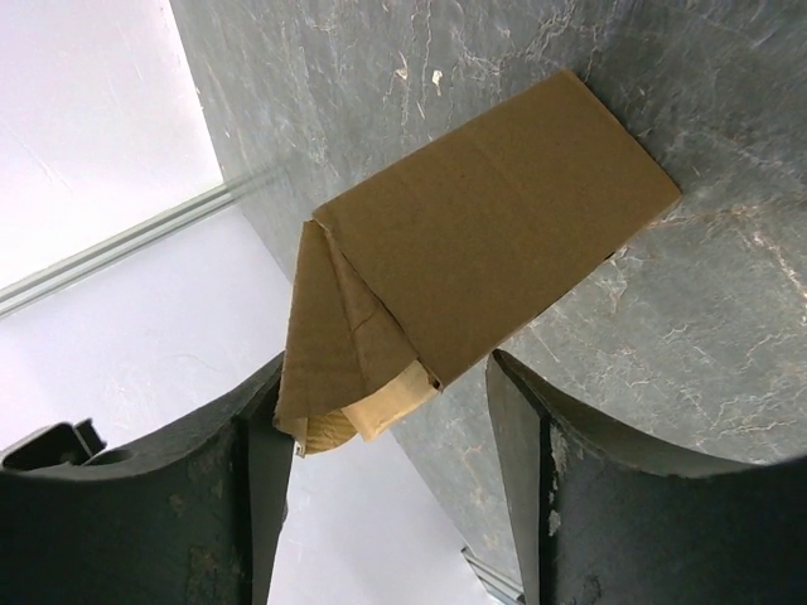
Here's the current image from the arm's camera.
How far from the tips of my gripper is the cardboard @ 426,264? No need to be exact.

The gap is 4cm.

